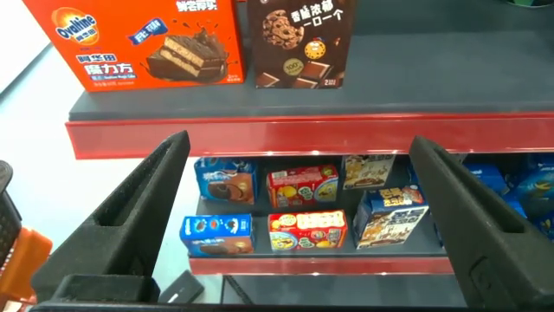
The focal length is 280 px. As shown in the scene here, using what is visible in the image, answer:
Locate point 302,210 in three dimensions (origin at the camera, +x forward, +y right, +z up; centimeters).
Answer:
(63.3, 5.6, -11.6)

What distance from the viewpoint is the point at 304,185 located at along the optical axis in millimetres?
591

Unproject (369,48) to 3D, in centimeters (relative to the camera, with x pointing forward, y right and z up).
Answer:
(32.7, 10.5, 12.3)

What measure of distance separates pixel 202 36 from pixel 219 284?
0.918 meters

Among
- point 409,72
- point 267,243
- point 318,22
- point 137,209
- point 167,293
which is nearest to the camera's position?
point 137,209

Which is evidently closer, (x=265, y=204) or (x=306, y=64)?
(x=306, y=64)

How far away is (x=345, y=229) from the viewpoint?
0.536m

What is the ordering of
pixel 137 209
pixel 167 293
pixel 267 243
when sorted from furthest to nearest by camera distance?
pixel 167 293, pixel 267 243, pixel 137 209

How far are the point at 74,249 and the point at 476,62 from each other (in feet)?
1.247

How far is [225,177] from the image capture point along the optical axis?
1.877ft

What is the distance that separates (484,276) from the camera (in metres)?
0.082

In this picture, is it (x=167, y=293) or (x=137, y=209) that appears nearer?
(x=137, y=209)

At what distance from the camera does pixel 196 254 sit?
56.7 centimetres

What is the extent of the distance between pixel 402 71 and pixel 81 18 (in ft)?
0.984

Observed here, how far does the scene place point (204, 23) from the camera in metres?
0.237

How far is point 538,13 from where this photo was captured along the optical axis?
0.376 meters

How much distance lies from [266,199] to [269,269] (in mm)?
146

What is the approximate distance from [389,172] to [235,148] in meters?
0.479

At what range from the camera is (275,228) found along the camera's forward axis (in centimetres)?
54.3

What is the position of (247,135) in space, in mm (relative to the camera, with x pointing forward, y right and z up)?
(265, -28, 20)

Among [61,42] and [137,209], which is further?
[61,42]

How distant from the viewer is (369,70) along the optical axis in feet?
0.986

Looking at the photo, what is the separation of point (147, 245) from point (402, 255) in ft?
1.887
